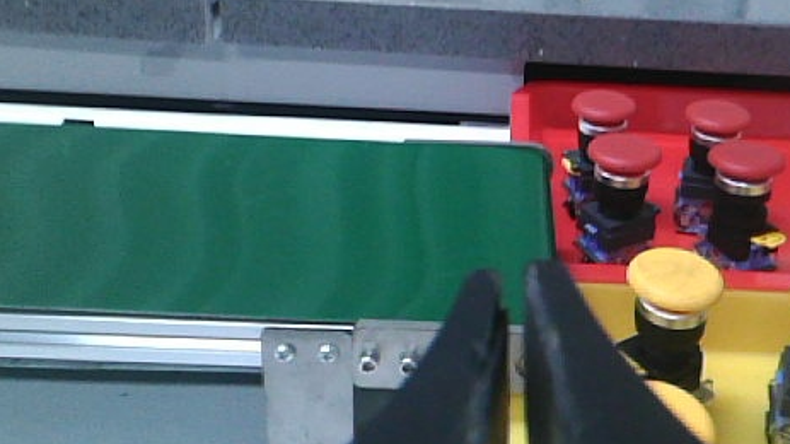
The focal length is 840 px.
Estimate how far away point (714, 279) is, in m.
0.331
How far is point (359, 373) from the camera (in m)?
0.307
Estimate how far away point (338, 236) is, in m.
0.359
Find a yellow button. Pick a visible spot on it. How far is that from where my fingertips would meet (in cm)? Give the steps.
Where the fingertips would meet: at (531, 330), depth ≈ 11.7 cm
Yellow button: at (673, 280), depth ≈ 32.8 cm
Forward = object depth - fingertip depth = 32.8 - 11.7 = 21.1 cm
Right of the fingertips ≈ 6.1 cm
Down from the fingertips ≈ 3.9 cm
Total distance = sqrt(forward^2 + right^2 + down^2) = sqrt(21.1^2 + 6.1^2 + 3.9^2) = 22.3 cm
